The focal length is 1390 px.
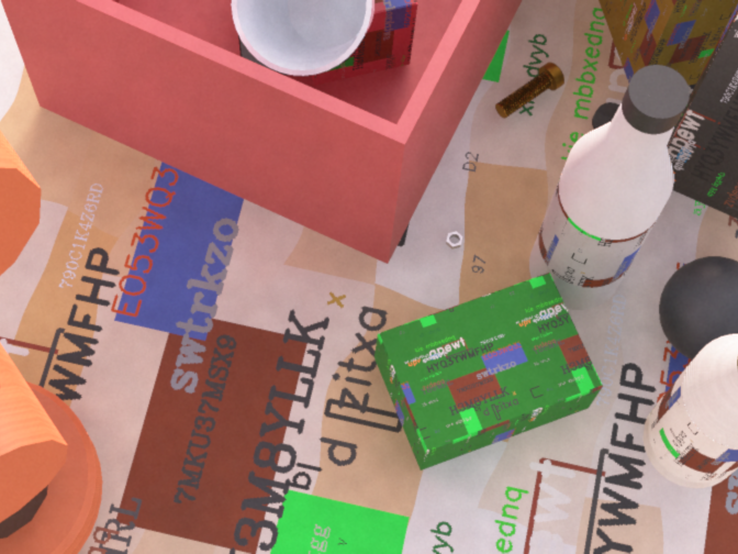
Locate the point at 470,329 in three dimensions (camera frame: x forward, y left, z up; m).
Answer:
(0.837, -0.061, -0.031)

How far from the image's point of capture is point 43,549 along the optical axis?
791 millimetres

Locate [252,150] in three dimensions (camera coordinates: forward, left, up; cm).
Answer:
(84.0, 7.1, 7.7)

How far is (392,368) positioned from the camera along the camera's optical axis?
2.712 ft

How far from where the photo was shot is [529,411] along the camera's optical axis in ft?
2.69

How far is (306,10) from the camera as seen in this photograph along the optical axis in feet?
2.80

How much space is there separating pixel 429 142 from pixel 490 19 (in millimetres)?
88

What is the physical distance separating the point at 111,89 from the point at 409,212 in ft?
0.66

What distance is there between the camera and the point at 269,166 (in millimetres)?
850

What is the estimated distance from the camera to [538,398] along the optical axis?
0.82 m

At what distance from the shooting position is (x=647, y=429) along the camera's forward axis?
33.75 inches

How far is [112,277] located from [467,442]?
0.826ft

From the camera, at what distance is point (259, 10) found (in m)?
0.82

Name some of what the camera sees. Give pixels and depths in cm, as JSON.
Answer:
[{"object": "ball", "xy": [712, 303], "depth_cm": 83.2}, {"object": "bottle", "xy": [725, 408], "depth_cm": 74.4}, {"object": "bolt", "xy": [532, 89], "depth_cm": 93.8}]

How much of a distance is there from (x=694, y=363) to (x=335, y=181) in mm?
231
